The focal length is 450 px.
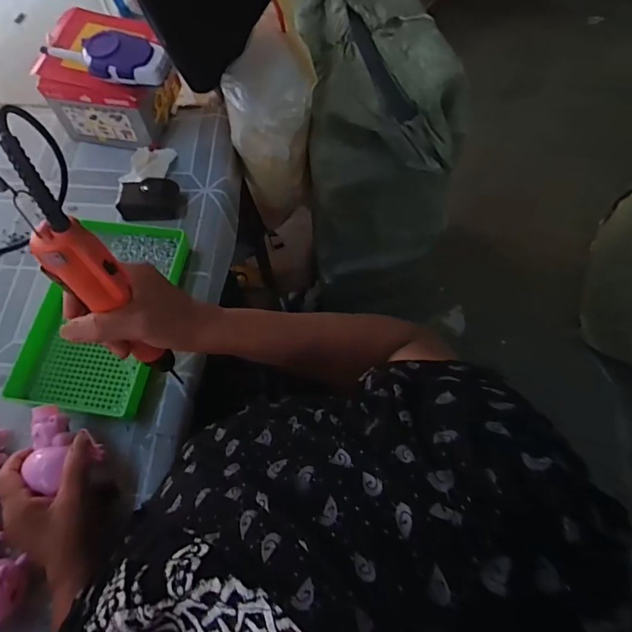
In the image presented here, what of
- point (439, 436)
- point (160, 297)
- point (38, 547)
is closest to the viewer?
point (439, 436)

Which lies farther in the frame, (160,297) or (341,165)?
(341,165)

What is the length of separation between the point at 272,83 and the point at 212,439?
42.4 cm

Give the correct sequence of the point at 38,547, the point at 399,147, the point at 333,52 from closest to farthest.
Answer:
the point at 38,547, the point at 399,147, the point at 333,52

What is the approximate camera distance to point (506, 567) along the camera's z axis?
174 mm

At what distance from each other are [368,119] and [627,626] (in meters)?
0.621

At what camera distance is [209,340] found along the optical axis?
1.266ft

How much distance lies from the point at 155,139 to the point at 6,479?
48.5 centimetres

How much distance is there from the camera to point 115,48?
57.2 centimetres

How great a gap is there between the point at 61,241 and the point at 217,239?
33.3cm

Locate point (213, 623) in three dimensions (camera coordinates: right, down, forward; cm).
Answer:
(-4.9, 14.7, 21.5)

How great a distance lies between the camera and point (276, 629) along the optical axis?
0.630 ft

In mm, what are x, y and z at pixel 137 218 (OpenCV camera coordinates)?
(-243, -132, 613)

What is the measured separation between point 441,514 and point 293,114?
0.506 metres

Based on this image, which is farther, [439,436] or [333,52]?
[333,52]

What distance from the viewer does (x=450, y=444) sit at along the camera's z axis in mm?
218

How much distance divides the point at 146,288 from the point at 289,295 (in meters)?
0.894

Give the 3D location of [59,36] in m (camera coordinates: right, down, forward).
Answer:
(-0.351, -0.383, 0.618)

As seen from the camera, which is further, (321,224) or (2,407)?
(321,224)

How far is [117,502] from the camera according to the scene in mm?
460

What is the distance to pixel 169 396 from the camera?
0.518 metres

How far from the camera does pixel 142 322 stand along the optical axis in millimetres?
347

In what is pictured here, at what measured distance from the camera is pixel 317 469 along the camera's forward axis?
9.85 inches
